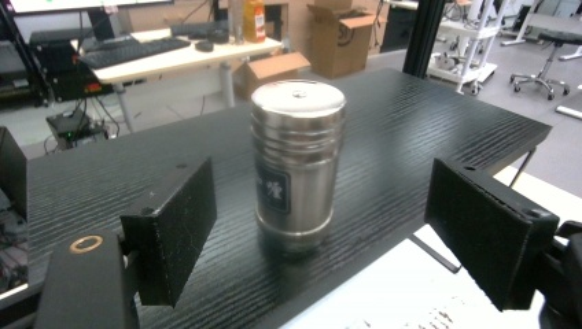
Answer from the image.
Question: width of the cylinder located at x=298, y=119?
Options: 1.4 inches | 2.9 inches | 0.3 inches | 0.7 inches
Answer: 1.4 inches

Question: What is the longest dimension of the cylinder located at x=298, y=119?
Options: 3.3 inches | 6.4 inches | 0.9 inches | 1.7 inches
Answer: 3.3 inches

Question: Camera distance of the cylinder located at x=298, y=119?
Options: 4.4 inches | 2.5 inches | 1.4 inches
Answer: 4.4 inches

